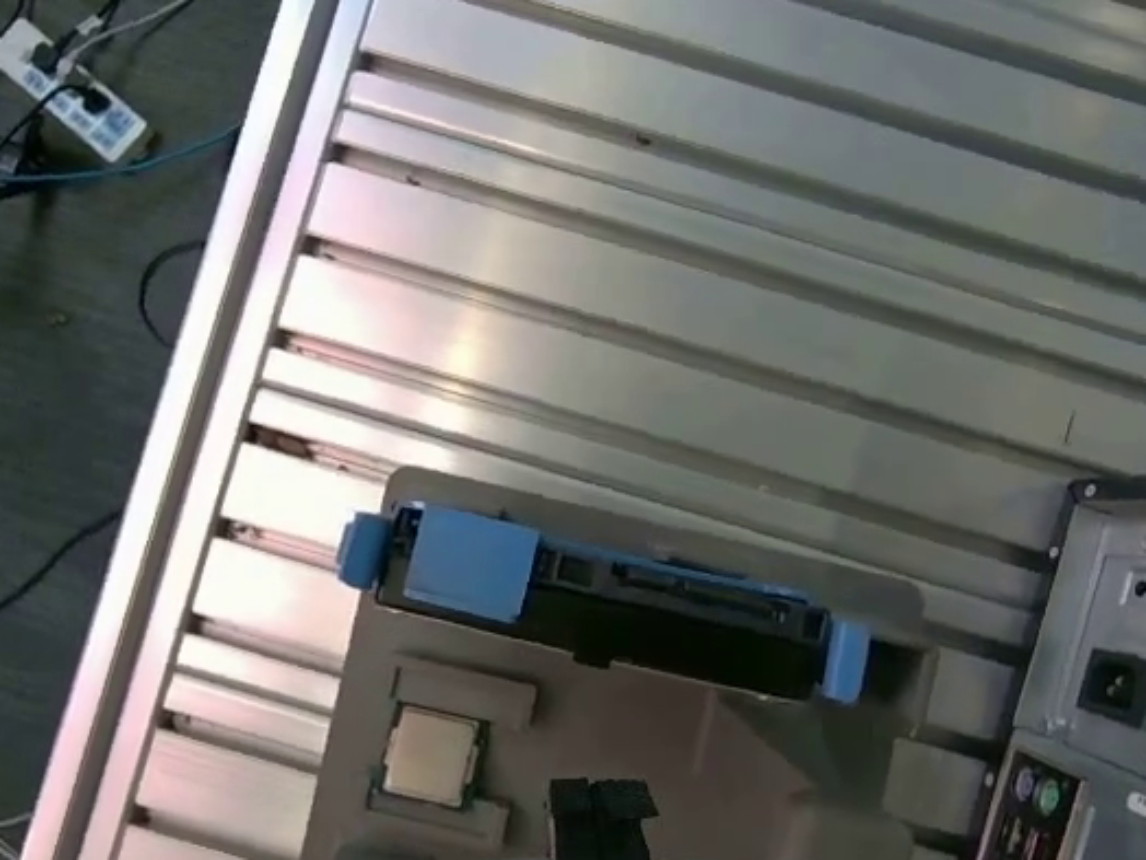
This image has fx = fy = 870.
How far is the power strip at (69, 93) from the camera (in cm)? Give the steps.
Real span ≈ 7.8 cm
Edge pixels: (51, 115), (88, 72)
Span in pixels = √((88 - 51)² + (115 - 72)²) = 57 px
Depth = focal length · real span / span in pixels = 870 · 7.8 / 57 = 119.1 cm
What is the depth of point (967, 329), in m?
0.356
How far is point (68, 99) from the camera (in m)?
1.174
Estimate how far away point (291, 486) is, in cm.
35.1
